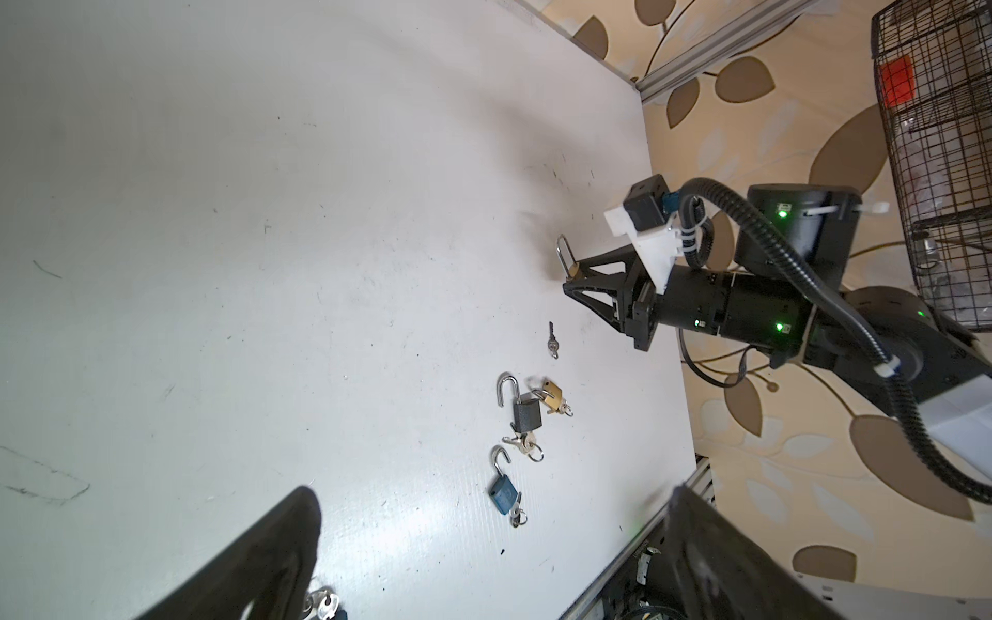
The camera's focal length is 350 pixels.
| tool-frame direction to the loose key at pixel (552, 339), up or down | Down. |
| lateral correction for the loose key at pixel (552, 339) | Right. |
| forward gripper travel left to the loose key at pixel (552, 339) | 11.8 inches. |
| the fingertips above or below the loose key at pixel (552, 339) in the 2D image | Below. |
